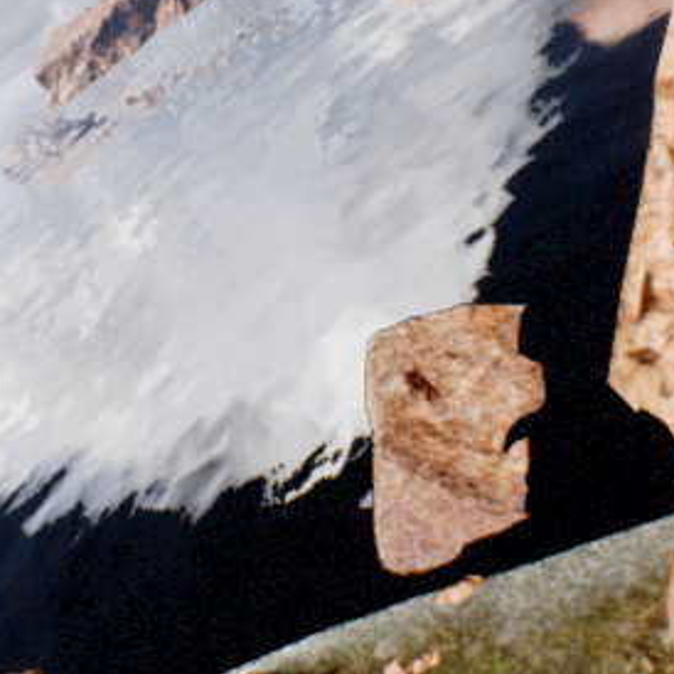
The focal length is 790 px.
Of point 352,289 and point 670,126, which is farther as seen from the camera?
point 352,289

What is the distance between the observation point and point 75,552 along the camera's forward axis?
49243 millimetres

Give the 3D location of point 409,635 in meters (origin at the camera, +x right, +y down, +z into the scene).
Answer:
(2.26, 10.42, 32.08)

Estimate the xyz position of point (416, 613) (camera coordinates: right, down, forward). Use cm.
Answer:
(262, 992, 3296)

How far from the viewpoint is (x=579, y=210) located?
44037mm

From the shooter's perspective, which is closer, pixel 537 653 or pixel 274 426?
pixel 537 653

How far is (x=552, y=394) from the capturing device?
1447 inches

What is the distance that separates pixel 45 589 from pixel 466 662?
1141 inches

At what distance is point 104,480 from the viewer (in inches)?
2086

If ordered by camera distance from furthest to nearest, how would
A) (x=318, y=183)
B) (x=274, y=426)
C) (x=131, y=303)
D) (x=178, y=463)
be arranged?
(x=131, y=303), (x=318, y=183), (x=178, y=463), (x=274, y=426)

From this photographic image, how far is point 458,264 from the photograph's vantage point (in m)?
46.9

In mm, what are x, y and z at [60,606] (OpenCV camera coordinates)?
(-15982, 14841, 46422)

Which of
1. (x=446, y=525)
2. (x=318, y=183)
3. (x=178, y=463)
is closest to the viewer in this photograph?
(x=446, y=525)

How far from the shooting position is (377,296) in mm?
49435

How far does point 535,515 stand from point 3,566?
36264mm

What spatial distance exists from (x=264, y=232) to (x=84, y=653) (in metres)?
34.5

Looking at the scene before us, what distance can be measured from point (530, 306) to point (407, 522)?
1276 cm

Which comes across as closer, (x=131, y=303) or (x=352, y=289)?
(x=352, y=289)

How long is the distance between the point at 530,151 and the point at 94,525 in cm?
3577

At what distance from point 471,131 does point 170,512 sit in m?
32.9

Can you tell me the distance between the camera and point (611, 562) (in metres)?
30.0

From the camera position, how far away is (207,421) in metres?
50.7

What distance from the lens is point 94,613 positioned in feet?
145
